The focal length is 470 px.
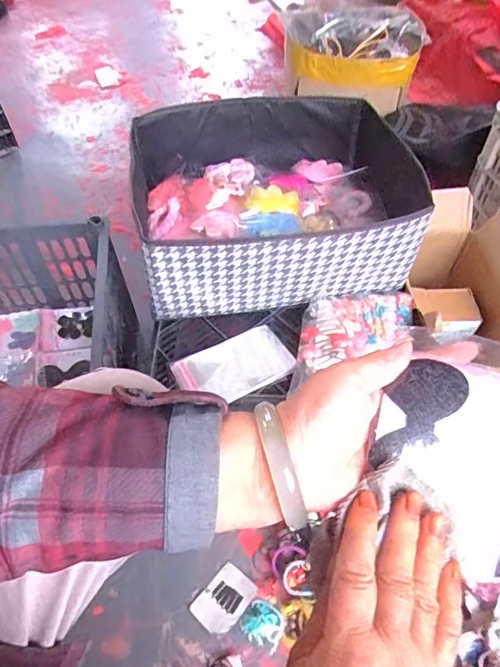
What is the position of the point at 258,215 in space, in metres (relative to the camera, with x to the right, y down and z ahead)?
(0.013, -0.188, 0.753)

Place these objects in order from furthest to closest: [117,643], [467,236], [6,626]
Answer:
[467,236] → [117,643] → [6,626]

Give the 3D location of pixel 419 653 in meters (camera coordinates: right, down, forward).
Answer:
(0.085, 0.160, 0.235)

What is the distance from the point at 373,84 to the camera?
44.74 inches

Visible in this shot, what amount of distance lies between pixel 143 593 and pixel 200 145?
720 millimetres

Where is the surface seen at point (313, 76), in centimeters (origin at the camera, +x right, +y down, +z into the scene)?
(15.5, -63.1, 115.5)

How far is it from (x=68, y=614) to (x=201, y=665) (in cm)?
39.0

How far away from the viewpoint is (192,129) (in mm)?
808

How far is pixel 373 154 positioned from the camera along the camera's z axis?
86.4 centimetres

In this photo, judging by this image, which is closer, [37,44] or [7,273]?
[7,273]

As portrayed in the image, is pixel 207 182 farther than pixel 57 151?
No

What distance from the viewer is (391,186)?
87.0cm

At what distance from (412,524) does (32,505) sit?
208 mm

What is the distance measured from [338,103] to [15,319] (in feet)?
2.37

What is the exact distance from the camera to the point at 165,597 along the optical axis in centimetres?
69.3

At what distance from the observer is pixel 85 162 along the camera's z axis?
1.33 meters

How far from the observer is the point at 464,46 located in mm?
1386

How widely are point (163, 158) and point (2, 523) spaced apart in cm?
69.6

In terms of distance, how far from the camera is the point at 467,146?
41.65 inches

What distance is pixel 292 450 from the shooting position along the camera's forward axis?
271mm

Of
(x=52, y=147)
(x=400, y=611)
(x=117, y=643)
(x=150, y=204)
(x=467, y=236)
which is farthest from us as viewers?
(x=52, y=147)

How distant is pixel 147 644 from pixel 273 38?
6.142 ft

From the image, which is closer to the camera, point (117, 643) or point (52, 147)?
point (117, 643)
